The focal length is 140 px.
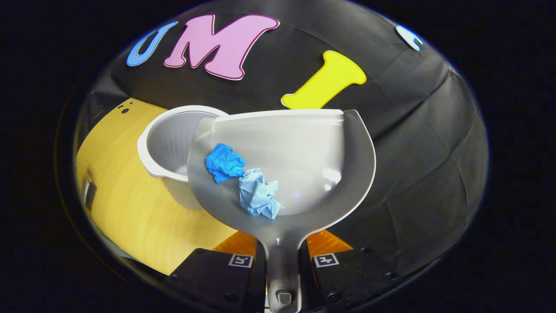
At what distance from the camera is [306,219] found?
0.123m

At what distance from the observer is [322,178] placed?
0.150m

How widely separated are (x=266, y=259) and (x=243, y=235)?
0.034 m

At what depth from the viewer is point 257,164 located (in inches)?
6.29

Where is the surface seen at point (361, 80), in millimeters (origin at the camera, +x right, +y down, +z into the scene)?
(210, -230, 252)

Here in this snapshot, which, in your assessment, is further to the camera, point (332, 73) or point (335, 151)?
point (332, 73)

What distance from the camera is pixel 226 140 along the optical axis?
16.8 cm

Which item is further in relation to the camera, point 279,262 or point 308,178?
point 308,178

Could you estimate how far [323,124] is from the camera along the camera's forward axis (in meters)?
0.161

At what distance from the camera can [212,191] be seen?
0.138 meters

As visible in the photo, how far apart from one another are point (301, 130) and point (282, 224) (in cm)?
12.1

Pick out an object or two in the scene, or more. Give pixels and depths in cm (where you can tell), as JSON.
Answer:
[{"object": "dustpan", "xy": [304, 165], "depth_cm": 15.6}, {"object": "wooden desktop", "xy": [130, 208]}, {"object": "white bin", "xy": [163, 143]}]

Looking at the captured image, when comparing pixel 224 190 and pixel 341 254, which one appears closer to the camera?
pixel 341 254

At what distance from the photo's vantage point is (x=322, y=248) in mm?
80

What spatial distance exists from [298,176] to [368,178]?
3.01 inches

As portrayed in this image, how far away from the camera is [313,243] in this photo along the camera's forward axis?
3.49 inches

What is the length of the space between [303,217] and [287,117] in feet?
0.430

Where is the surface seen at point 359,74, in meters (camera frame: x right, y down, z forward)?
(0.199, -0.240, 0.240)
